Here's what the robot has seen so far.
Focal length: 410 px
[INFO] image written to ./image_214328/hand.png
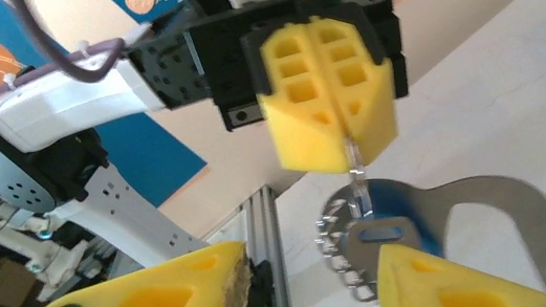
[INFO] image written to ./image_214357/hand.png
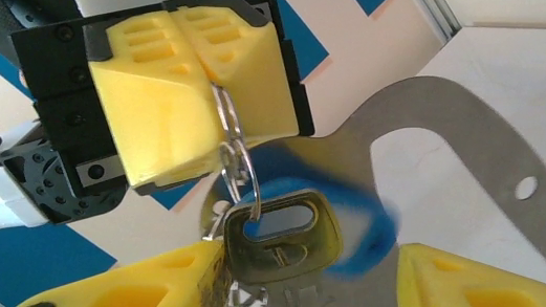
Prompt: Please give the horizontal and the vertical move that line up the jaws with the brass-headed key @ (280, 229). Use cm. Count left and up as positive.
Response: [0.8, 0.7]

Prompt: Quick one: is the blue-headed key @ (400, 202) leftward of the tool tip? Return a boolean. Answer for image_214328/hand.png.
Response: False

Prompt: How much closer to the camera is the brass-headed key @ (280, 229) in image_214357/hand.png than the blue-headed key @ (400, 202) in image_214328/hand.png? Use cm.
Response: 5.3

